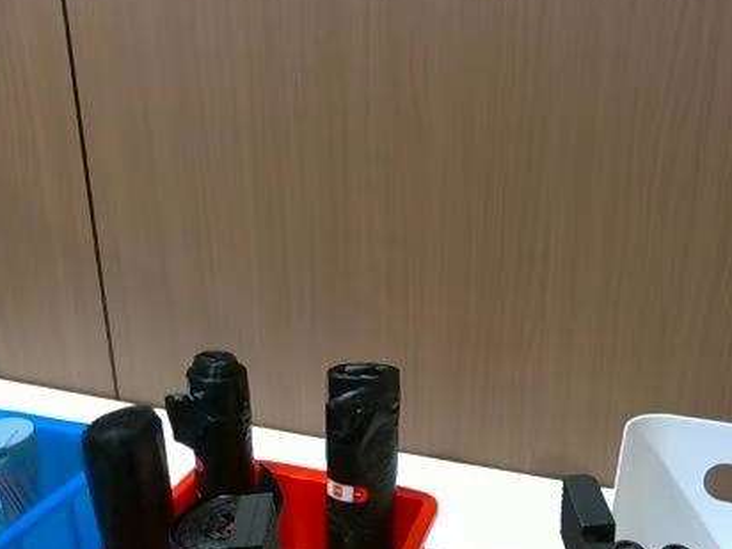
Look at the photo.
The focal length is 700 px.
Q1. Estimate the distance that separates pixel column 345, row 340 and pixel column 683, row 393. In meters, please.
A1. 0.293

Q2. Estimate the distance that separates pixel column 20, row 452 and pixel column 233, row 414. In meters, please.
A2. 0.181

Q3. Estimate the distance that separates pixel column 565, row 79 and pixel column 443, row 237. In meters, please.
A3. 0.158

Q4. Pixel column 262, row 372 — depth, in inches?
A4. 27.1

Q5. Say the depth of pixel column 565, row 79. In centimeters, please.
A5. 51.6

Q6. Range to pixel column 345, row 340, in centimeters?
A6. 64.6

